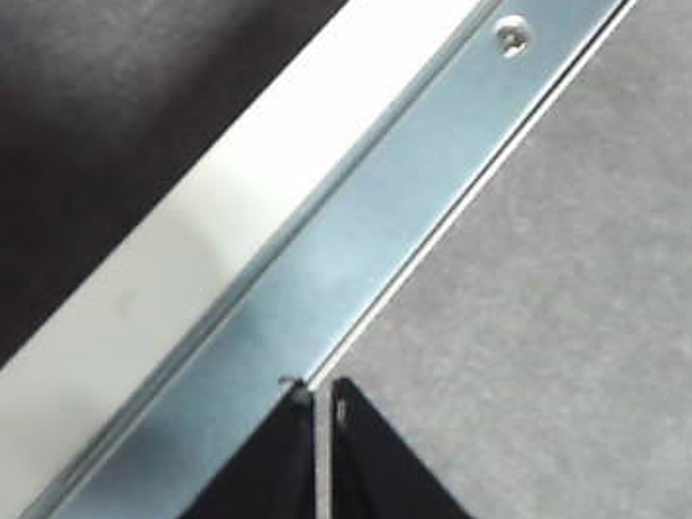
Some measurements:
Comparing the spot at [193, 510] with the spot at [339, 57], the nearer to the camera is the spot at [193, 510].
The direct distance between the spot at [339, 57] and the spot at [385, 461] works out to 8.7cm.
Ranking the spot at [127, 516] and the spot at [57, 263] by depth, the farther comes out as the spot at [57, 263].
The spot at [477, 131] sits 16.4cm from the camera.
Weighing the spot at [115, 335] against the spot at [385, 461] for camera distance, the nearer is the spot at [385, 461].
